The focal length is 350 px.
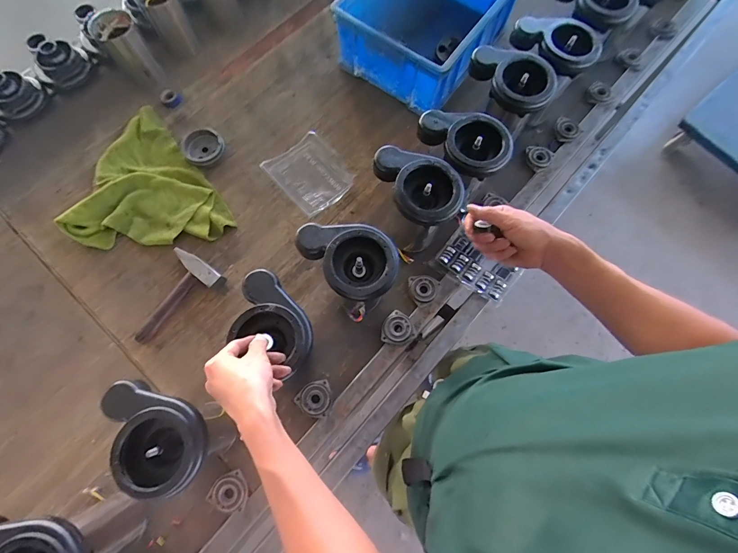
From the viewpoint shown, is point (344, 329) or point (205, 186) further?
point (205, 186)

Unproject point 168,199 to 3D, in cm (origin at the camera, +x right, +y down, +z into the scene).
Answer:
(-43.8, -16.9, 75.7)

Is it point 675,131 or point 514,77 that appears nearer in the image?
point 514,77

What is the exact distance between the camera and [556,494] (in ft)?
0.908

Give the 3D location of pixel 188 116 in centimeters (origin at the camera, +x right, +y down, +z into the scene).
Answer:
(-44.3, -39.3, 84.7)

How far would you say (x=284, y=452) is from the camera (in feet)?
1.191

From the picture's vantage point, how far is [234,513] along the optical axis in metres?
0.606

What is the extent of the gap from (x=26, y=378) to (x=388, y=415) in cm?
71.8

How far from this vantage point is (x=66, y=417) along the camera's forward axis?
2.105ft

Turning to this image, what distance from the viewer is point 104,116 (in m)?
0.843

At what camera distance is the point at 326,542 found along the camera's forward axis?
1.072 feet

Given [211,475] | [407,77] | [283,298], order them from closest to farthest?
[283,298]
[211,475]
[407,77]

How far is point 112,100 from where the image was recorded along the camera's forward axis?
33.92 inches

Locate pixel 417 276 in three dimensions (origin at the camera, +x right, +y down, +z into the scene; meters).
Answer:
(0.102, 0.000, 0.728)

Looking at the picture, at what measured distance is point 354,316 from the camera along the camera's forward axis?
2.281ft

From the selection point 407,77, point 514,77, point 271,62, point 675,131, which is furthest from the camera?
point 675,131

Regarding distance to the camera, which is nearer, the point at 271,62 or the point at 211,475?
the point at 211,475

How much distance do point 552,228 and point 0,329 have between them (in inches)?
41.54

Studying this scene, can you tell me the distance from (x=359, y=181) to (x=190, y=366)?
526mm

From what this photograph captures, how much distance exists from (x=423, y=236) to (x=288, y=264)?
299 mm

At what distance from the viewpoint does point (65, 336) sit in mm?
698

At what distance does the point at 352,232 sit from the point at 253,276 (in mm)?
170

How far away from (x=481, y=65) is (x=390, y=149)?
0.289 meters
